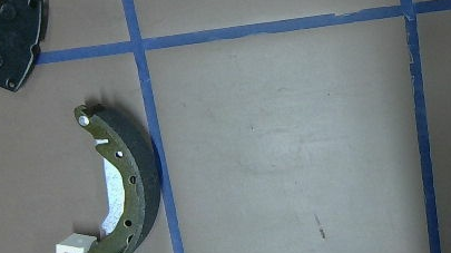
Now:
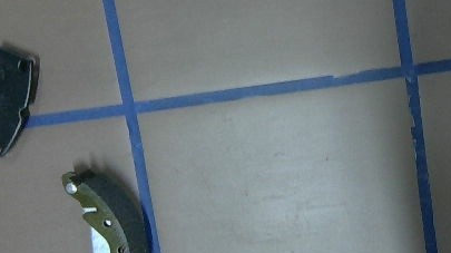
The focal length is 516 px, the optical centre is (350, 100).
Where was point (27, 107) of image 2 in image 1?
[38, 44]
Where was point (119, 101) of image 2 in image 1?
[127, 39]
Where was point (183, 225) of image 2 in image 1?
[191, 157]
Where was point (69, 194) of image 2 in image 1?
[81, 126]
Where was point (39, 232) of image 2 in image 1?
[54, 164]
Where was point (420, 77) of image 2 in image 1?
[419, 15]
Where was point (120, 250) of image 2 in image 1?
[132, 179]
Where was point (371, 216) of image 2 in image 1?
[370, 149]
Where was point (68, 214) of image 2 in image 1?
[81, 146]
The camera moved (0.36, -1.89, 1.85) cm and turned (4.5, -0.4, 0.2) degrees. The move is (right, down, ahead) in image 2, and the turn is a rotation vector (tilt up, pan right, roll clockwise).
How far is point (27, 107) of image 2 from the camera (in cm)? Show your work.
Same point in image 1: (38, 44)
Lens distortion: small
Without the rotation = (38, 44) rotated by (-4.5, 0.4, -0.2) degrees = (44, 86)
Disparity in y = 86 - 107 = -21 px
Pixels from centre = 86 - 100 = -14 px
Depth = (focal length * move down - pixels from centre * move ahead) / disparity = (516 * (-1.89) - (-14) * 1.85) / (-21) = (-975.24 - (-25.9)) / (-21) = -949.34 / (-21) = 45.2 cm
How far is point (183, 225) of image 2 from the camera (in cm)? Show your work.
Same point in image 1: (191, 157)
Lens distortion: small
Without the rotation = (191, 157) rotated by (-4.5, 0.4, -0.2) degrees = (193, 199)
Disparity in y = 199 - 225 = -26 px
Pixels from centre = 199 - 100 = 99 px
Depth = (focal length * move down - pixels from centre * move ahead) / disparity = (516 * (-1.89) - 99 * 1.85) / (-26) = (-975.24 - 183.15) / (-26) = -1158.39 / (-26) = 44.6 cm
